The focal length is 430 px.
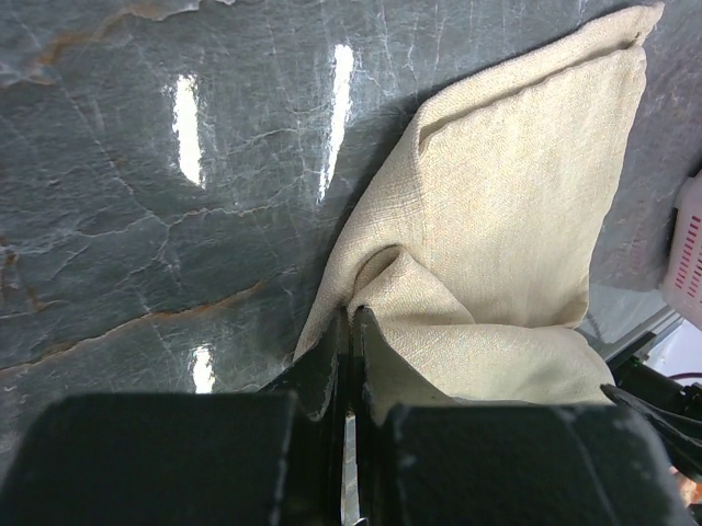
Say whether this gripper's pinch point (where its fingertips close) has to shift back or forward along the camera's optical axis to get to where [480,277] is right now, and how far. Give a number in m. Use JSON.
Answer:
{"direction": "forward", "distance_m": 0.058}

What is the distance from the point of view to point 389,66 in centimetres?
12.7

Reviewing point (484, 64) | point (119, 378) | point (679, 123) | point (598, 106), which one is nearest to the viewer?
point (119, 378)

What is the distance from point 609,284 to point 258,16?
366mm

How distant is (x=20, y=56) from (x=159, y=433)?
3.19 inches

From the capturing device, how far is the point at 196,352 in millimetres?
129

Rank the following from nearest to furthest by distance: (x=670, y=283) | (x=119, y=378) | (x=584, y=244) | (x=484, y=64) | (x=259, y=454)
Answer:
(x=259, y=454), (x=119, y=378), (x=484, y=64), (x=584, y=244), (x=670, y=283)

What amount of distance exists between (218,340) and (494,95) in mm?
130

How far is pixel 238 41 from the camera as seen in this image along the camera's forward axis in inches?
3.85

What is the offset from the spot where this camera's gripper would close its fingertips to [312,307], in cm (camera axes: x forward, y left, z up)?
(0.2, 1.4, 0.4)

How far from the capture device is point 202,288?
0.395ft

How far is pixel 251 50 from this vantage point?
0.330 ft

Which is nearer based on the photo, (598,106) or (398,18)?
(398,18)

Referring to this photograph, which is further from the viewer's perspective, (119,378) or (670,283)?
(670,283)

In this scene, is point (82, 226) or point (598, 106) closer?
point (82, 226)

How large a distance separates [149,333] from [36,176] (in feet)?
0.159

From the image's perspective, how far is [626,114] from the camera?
0.227 meters

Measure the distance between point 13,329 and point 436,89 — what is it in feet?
0.442

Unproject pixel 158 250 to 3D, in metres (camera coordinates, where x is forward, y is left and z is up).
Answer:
(0.108, 0.050, 0.004)

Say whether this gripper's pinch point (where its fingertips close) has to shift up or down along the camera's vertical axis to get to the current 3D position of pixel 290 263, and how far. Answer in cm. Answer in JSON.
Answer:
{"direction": "up", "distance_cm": 1.9}

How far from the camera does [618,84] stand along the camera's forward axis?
8.13 inches

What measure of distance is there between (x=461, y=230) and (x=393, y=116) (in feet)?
0.210

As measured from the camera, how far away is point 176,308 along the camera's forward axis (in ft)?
0.387

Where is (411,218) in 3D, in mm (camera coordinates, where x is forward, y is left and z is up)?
(153, -19, 16)

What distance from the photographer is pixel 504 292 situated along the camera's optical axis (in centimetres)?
23.0

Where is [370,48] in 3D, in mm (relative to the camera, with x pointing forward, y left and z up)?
(120, -4, 61)

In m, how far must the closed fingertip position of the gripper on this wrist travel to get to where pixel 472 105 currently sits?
0.087
